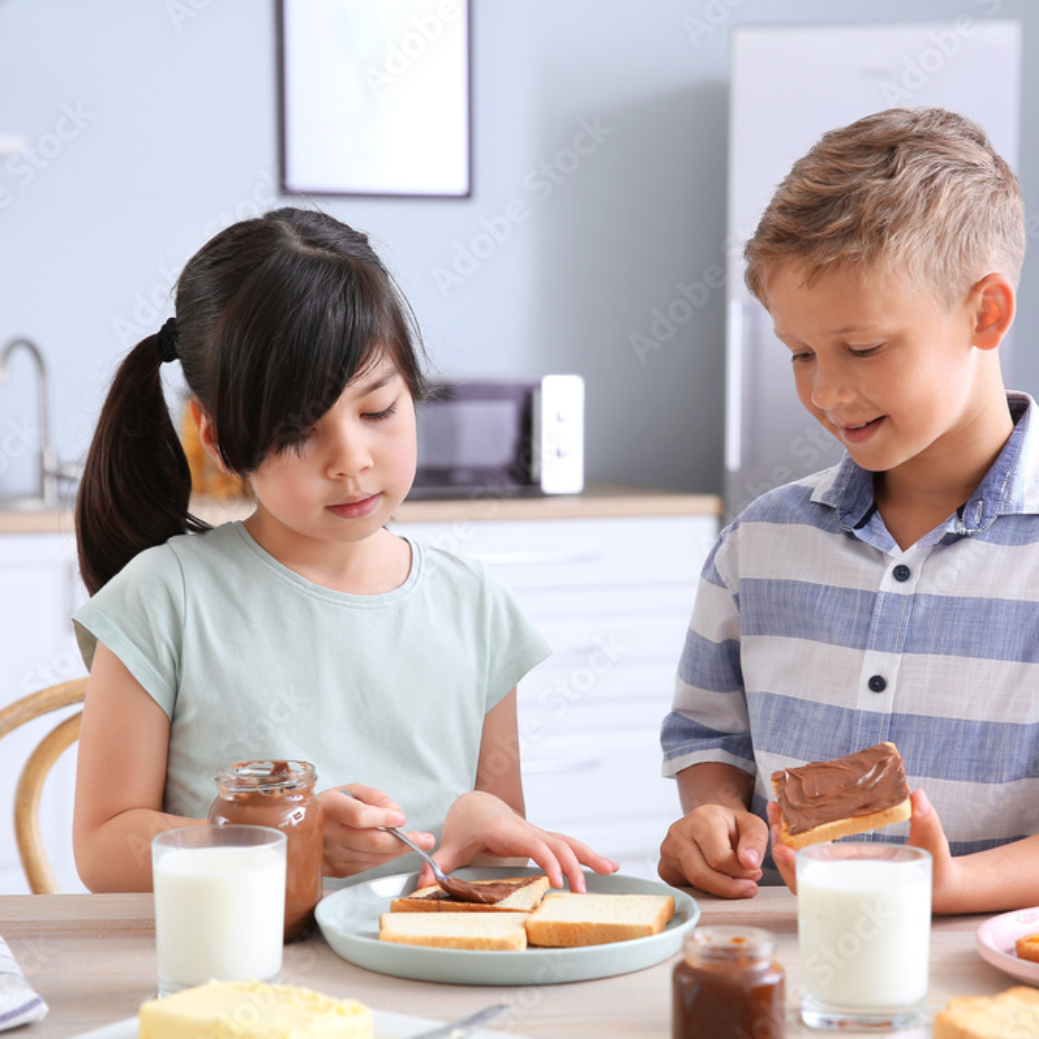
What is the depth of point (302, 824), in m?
0.864
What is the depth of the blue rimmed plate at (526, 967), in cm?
82.1
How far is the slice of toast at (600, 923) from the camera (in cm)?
85.3
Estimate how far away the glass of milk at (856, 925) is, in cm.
75.0
